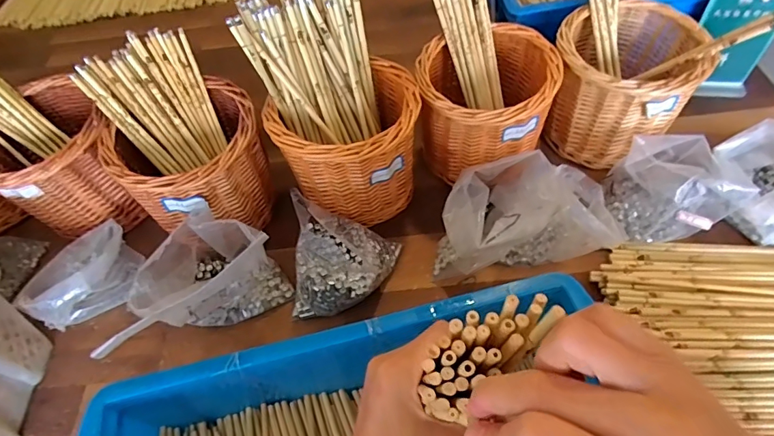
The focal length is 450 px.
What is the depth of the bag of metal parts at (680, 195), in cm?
52.6
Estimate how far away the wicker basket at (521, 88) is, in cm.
58.0
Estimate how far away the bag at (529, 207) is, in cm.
53.4
